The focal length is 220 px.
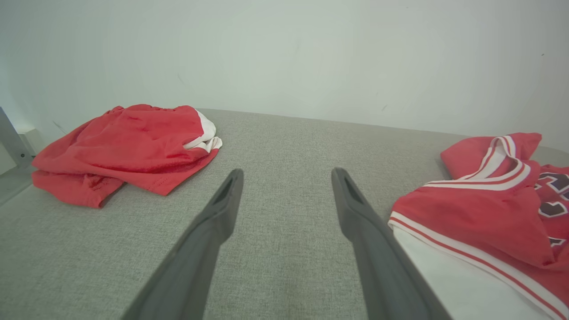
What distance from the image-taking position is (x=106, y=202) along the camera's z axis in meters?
0.229

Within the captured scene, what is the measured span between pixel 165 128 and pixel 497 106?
873 millimetres

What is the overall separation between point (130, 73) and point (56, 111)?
325 millimetres

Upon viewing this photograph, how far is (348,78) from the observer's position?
59.1cm

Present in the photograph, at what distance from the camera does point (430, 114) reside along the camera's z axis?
633mm

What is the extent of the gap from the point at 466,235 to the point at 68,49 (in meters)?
0.962

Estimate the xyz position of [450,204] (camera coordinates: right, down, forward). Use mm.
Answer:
(161, 33, 204)

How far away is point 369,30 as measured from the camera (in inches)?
20.85

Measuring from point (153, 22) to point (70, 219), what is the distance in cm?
55.3

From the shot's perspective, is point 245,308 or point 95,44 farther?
point 95,44

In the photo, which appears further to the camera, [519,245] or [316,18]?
[316,18]

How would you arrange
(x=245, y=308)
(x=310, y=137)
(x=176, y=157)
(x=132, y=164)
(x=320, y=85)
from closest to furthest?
1. (x=245, y=308)
2. (x=132, y=164)
3. (x=176, y=157)
4. (x=310, y=137)
5. (x=320, y=85)

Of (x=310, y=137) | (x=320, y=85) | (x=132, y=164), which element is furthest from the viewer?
(x=320, y=85)

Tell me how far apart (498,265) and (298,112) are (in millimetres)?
549

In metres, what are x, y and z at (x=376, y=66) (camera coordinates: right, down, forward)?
(0.246, -0.281, 0.573)

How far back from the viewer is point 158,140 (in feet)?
0.996

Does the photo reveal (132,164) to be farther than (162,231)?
Yes

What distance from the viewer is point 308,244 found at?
206 mm

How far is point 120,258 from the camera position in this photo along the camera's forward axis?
0.605ft

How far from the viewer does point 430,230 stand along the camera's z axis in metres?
0.212

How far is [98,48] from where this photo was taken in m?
0.567

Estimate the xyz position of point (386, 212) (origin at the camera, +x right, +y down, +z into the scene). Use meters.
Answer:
(0.115, 0.048, 0.241)

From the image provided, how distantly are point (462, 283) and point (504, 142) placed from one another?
0.708ft
